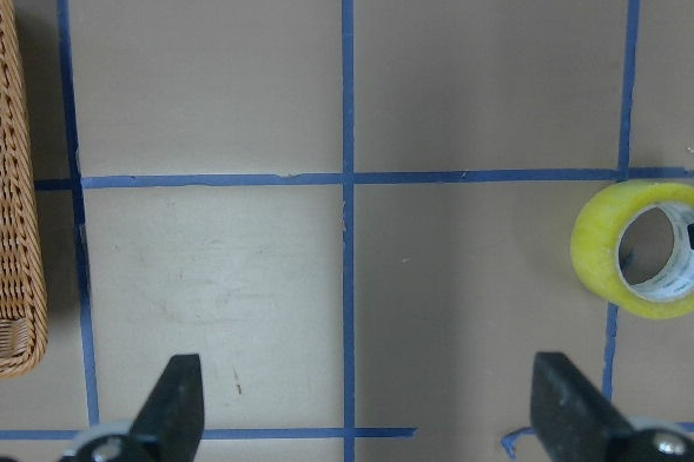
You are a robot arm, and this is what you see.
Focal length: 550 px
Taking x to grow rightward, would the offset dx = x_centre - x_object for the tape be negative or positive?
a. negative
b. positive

a

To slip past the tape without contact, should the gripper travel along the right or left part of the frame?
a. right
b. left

b

